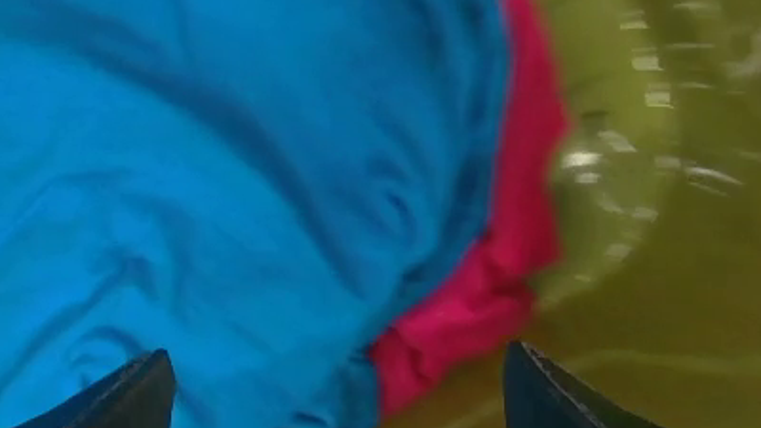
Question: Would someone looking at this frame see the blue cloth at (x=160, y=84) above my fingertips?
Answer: Yes.

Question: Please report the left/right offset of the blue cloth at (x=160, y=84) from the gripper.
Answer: 4.6 cm to the left.

